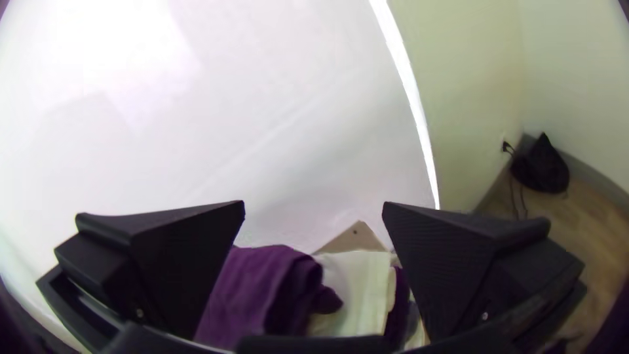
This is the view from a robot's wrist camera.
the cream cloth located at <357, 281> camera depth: 7 inches.
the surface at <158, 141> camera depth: 12 inches.
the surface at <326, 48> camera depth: 14 inches.
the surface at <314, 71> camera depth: 14 inches.
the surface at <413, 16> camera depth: 14 inches.
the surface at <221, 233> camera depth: 3 inches.
